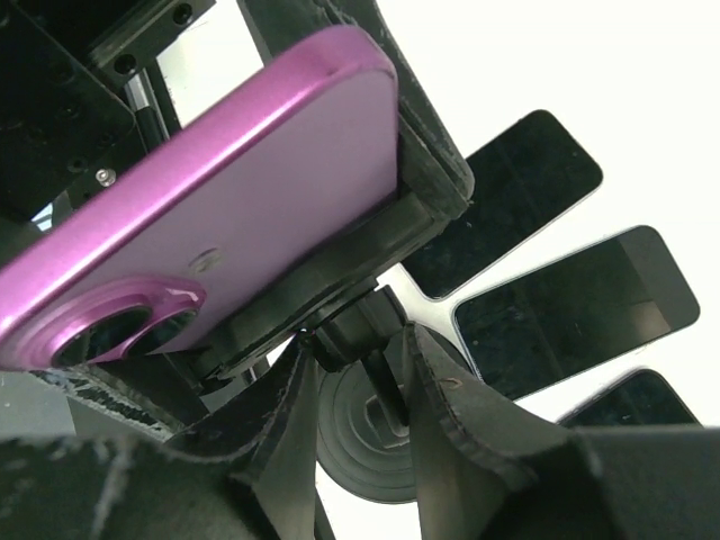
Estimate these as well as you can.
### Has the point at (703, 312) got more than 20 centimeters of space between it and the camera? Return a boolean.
true

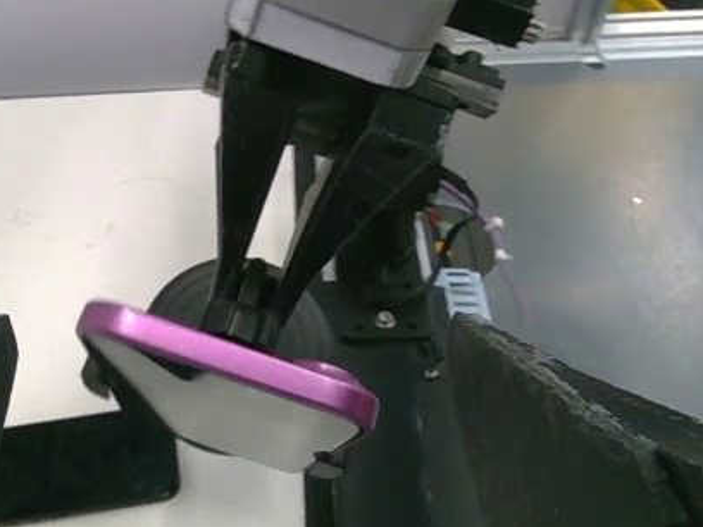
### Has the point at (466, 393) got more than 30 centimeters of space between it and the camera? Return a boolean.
false

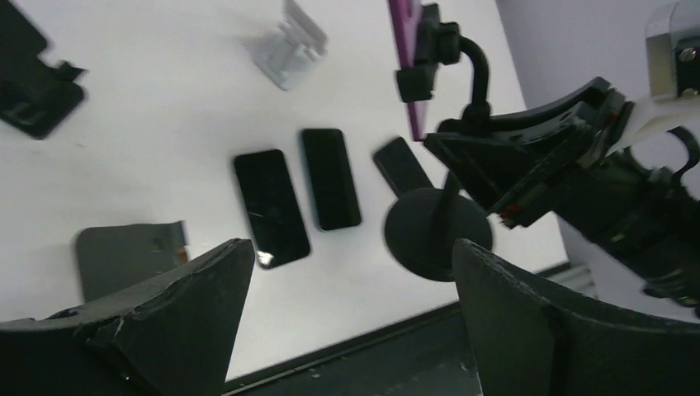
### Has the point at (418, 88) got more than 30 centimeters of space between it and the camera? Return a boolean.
false

